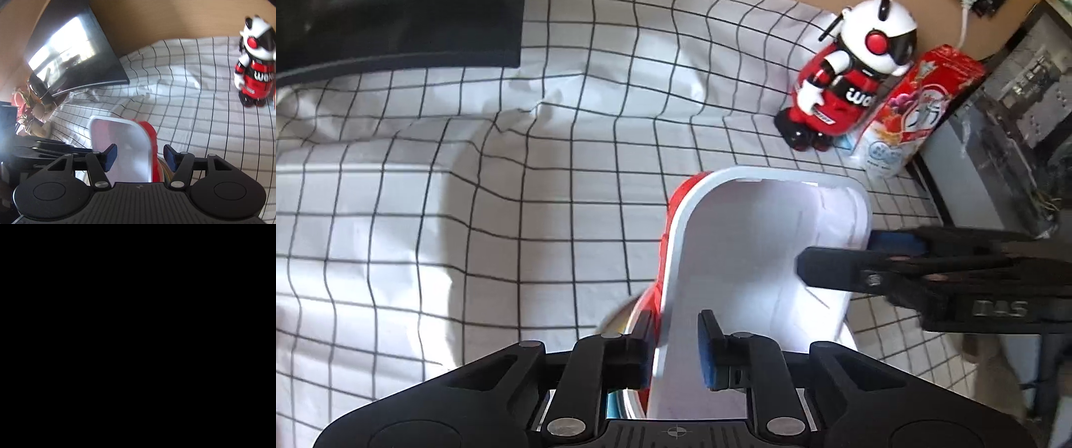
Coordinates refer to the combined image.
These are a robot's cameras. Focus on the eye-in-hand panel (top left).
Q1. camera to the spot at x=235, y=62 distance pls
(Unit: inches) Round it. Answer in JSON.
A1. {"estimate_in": 11}

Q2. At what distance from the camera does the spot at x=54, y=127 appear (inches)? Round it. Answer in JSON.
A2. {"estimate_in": 26}

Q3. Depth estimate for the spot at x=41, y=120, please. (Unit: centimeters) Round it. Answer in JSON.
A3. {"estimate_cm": 84}

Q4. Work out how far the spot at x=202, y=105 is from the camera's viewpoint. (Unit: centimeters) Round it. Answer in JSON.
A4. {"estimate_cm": 35}

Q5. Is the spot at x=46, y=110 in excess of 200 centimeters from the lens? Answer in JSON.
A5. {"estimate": false}

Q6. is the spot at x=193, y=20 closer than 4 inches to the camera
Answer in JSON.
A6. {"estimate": false}

